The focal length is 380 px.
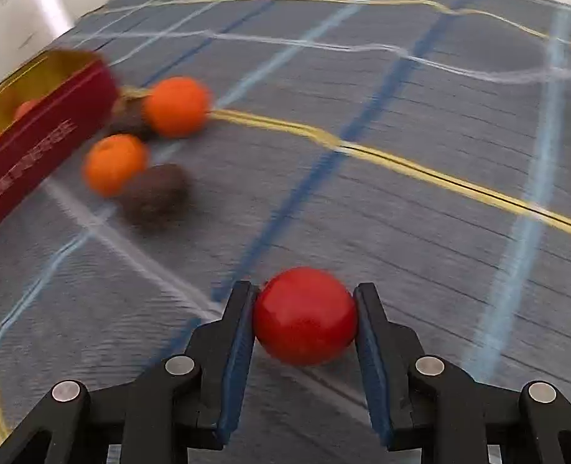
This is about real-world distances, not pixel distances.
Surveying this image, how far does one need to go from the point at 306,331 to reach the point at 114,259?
0.125 meters

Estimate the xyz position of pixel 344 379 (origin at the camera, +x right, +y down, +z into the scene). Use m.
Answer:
(0.020, 0.052, 0.127)

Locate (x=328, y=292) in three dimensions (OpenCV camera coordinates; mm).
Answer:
(12, 17, 110)

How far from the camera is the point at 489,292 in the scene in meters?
0.133

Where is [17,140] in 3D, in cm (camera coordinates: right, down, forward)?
(-19.5, -6.0, 22.2)

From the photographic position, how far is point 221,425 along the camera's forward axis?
0.068 m

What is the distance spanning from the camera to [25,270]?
195 millimetres

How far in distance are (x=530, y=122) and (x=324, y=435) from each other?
19.4 centimetres

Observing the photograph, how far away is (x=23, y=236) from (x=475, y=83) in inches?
12.51

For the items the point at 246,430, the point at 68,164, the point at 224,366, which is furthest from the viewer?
the point at 68,164

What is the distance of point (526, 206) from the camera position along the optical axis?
151mm

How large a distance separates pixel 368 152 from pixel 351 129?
0.073ft

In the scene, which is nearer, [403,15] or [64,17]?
[403,15]

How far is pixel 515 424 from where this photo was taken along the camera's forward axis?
2.44 inches

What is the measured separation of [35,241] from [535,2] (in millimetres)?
505

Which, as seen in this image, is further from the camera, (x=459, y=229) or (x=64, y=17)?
(x=64, y=17)

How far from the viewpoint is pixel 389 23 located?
11.45 inches

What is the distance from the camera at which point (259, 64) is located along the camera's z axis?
0.284 metres

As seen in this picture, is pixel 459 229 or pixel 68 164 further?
pixel 68 164

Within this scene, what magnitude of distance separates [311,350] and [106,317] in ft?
0.354

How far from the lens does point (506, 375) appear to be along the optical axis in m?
0.112

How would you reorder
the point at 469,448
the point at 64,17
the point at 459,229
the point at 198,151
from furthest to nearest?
the point at 64,17, the point at 198,151, the point at 459,229, the point at 469,448

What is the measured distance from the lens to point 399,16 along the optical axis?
0.983ft
